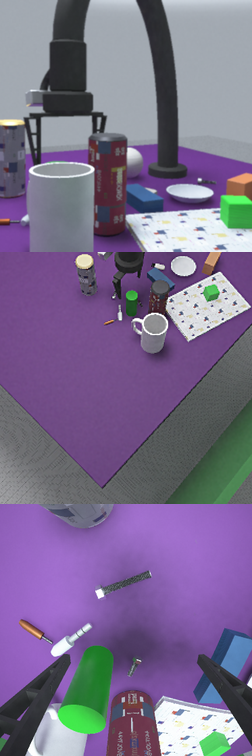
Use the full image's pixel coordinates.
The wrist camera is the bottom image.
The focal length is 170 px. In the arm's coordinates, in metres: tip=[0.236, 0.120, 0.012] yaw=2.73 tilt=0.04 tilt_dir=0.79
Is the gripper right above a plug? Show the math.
Plug: pixel (69, 641)
Spot straight below the gripper: (132, 631)
Error right in the picture ≈ -0.065 m
Error up in the picture ≈ -0.010 m
Picture right, in the arm's axes = (cos(yaw), sin(yaw)) = (cos(2.73), sin(2.73)) = (-0.916, 0.400)
Picture up, in the arm's axes = (-sin(yaw), cos(yaw)) = (-0.400, -0.916)
Move = error right × picture right + error up × picture up = -0.065 × (-0.916, 0.400) + (-0.010) × (-0.400, -0.916) = (0.064, -0.017) m
Goal = tip + move = (0.236, 0.120) + (0.064, -0.017) = (0.300, 0.103) m
Length of the move = √(0.064² + (-0.017)²) = 0.066 m
Lined up (within 0.02 m)? 0.066 ≥ 0.02, so no
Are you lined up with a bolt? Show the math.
Bolt: pixel (134, 665)
Spot straight below the gripper: (132, 631)
Error right in the picture ≈ 0.002 m
Error up in the picture ≈ -0.037 m
Picture right, in the arm's axes = (cos(yaw), sin(yaw)) = (cos(2.73), sin(2.73)) = (-0.916, 0.400)
Picture up, in the arm's axes = (-sin(yaw), cos(yaw)) = (-0.400, -0.916)
Move = error right × picture right + error up × picture up = 0.002 × (-0.916, 0.400) + (-0.037) × (-0.400, -0.916) = (0.013, 0.035) m
Goal = tip + move = (0.236, 0.120) + (0.013, 0.035) = (0.249, 0.155) m
Length of the move = √(0.013² + 0.035²) = 0.037 m
Lined up (within 0.02 m)? 0.037 ≥ 0.02, so no
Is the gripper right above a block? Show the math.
Block: pixel (229, 659)
Spot straight below the gripper: (132, 631)
Error right in the picture ≈ 0.107 m
Error up in the picture ≈ -0.025 m
Picture right, in the arm's axes = (cos(yaw), sin(yaw)) = (cos(2.73), sin(2.73)) = (-0.916, 0.400)
Picture up, in the arm's axes = (-sin(yaw), cos(yaw)) = (-0.400, -0.916)
Move = error right × picture right + error up × picture up = 0.107 × (-0.916, 0.400) + (-0.025) × (-0.400, -0.916) = (-0.088, 0.066) m
Goal = tip + move = (0.236, 0.120) + (-0.088, 0.066) = (0.148, 0.186) m
Length of the move = √((-0.088)² + 0.066²) = 0.110 m
Lined up (within 0.02 m)? 0.110 ≥ 0.02, so no
